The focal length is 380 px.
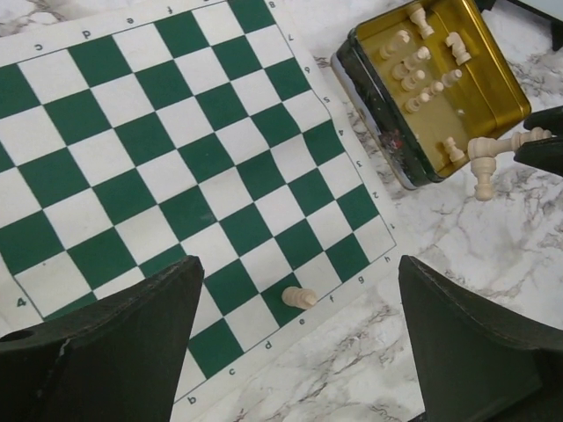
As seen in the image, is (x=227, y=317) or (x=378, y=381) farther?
(x=378, y=381)

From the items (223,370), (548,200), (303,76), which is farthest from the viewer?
(548,200)

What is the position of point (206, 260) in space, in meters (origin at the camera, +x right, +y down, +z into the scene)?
(-0.064, 0.043, 0.336)

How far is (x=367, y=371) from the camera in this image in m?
0.365

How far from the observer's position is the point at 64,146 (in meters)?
0.317

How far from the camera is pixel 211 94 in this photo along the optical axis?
0.357 metres

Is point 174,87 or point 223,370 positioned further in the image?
point 174,87

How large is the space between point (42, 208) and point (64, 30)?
0.149m

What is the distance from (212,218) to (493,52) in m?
0.360

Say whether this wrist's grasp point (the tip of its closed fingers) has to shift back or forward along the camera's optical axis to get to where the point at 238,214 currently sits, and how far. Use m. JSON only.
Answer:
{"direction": "forward", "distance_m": 0.200}

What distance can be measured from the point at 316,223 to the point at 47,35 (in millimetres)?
274

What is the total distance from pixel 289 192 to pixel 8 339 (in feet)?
0.972

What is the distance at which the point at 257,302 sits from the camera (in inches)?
13.48

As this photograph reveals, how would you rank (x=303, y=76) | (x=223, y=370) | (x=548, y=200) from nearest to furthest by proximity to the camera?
(x=223, y=370)
(x=303, y=76)
(x=548, y=200)

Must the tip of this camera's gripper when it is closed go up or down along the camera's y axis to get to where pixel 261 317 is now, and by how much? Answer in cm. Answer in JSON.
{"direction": "down", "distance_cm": 7.5}

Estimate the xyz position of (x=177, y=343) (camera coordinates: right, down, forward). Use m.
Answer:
(-0.033, 0.042, 0.123)

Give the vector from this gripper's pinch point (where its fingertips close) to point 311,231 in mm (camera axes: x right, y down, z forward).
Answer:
(23, -1, 217)

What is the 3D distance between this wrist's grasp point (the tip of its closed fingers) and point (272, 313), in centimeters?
20.9

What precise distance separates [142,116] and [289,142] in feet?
0.432

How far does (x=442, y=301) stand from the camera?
0.094m

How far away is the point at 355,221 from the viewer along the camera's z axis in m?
0.382

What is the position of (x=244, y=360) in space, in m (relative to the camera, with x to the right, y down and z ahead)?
(-0.031, 0.130, 0.333)

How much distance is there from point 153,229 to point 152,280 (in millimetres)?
221

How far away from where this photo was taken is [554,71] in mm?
507

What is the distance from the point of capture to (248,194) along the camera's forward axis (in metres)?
0.354

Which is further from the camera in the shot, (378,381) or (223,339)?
(378,381)

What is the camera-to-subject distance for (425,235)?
406 mm
